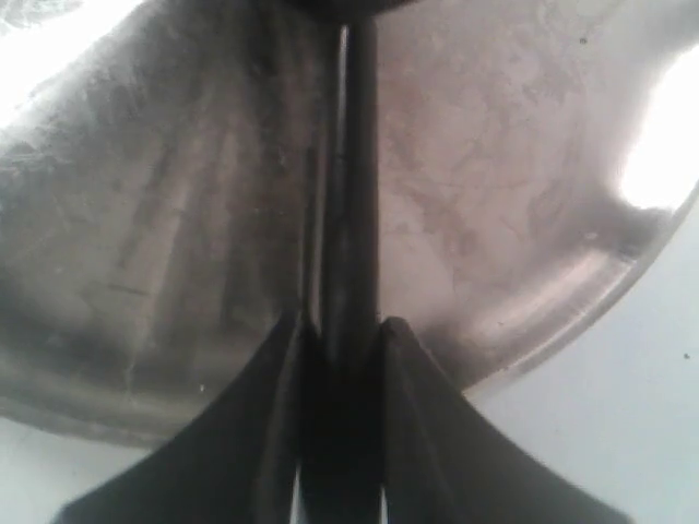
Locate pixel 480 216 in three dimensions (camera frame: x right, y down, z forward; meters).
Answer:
(0.034, -0.005, 0.140)

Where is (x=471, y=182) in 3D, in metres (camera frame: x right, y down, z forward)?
(0.032, -0.014, 0.139)

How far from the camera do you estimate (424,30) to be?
13.5cm

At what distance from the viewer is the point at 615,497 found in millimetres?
145

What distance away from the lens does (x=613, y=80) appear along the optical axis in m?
0.145

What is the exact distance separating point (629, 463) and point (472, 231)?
0.076 metres

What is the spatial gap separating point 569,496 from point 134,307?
9.7 centimetres

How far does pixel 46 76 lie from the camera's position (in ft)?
0.396

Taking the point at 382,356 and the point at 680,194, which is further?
the point at 680,194

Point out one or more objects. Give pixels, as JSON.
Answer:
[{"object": "knife", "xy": [352, 185]}]

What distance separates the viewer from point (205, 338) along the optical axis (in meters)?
0.126

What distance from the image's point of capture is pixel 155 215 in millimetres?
124

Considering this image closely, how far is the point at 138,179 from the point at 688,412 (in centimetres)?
15.7

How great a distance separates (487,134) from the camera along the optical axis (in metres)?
0.140

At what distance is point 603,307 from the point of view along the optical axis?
0.483 feet

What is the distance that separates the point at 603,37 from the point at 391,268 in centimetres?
8.4
